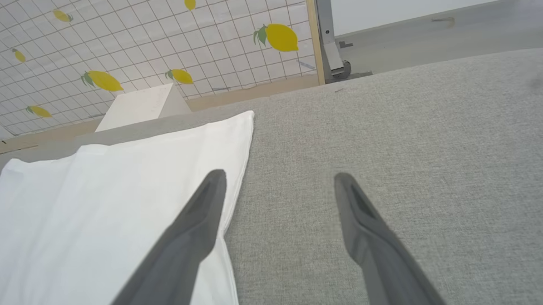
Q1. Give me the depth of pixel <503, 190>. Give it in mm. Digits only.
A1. 191

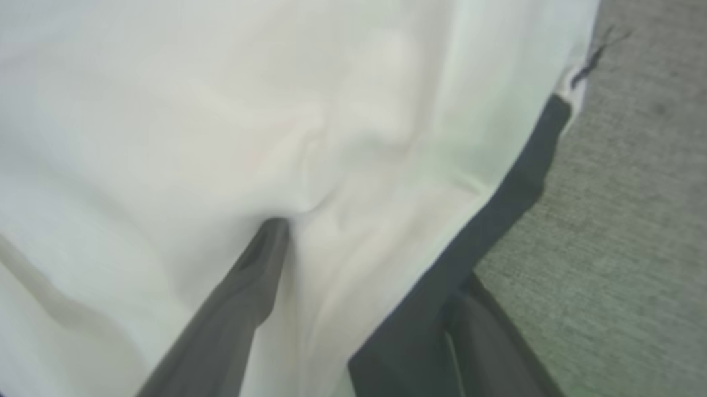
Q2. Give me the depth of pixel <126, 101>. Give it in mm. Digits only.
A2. 114

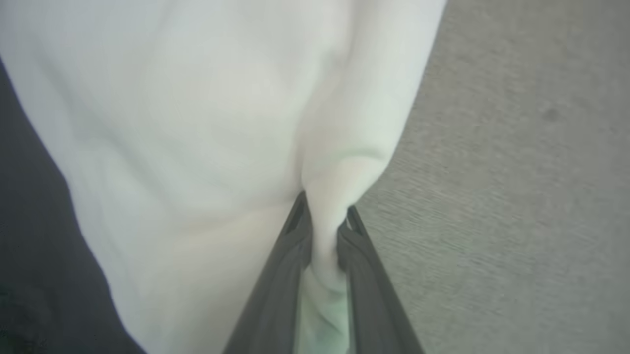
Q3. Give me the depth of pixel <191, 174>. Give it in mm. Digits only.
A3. 107

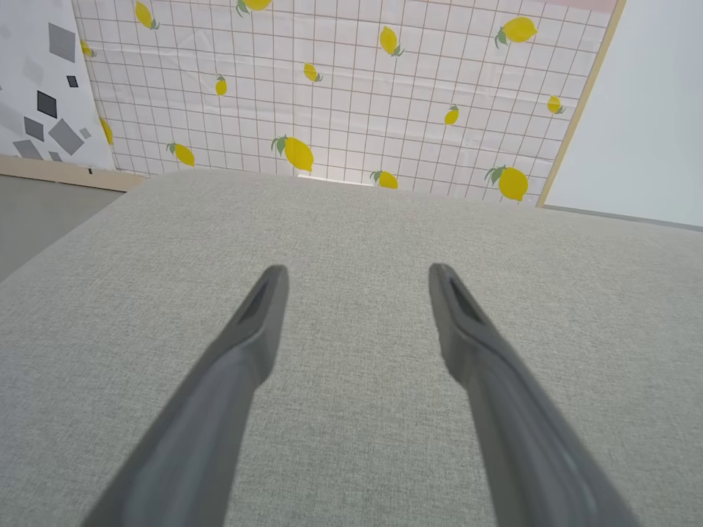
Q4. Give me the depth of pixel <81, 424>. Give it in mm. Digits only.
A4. 207

